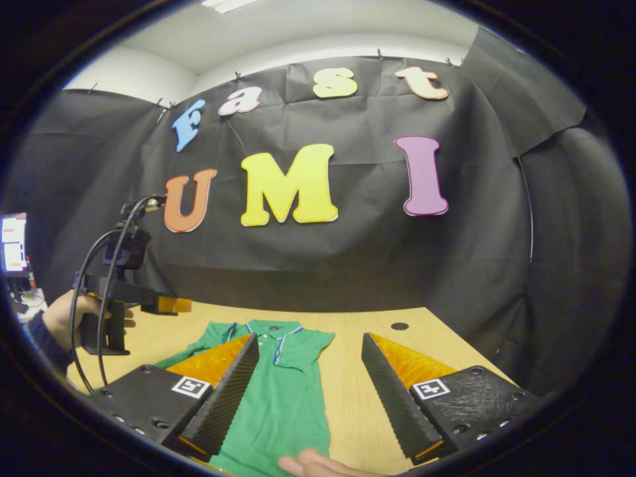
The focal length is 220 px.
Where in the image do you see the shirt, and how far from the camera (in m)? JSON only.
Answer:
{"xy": [285, 397], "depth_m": 0.278}

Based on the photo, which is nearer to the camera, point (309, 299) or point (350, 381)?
point (350, 381)

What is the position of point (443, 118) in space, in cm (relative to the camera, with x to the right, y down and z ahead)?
(48.5, -53.0, 57.9)

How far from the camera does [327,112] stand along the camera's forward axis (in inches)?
28.07

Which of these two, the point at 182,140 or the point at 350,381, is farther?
the point at 182,140

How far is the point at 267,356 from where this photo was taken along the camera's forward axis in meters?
0.415

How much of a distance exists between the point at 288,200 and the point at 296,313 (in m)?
0.447

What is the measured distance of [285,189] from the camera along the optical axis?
71.3 centimetres

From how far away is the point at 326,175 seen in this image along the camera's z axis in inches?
27.00

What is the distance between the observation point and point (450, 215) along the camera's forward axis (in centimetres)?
58.5

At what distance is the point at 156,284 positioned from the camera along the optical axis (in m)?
0.797

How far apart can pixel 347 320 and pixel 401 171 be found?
569 millimetres

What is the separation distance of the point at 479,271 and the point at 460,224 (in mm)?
195

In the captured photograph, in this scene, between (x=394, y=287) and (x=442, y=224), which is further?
(x=394, y=287)

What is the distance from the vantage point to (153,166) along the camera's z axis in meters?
0.843

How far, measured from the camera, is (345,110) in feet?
2.287

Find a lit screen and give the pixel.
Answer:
(12, 242)

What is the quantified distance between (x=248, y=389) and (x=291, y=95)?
1.169 m

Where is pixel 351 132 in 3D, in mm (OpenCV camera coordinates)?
(124, -441, 682)
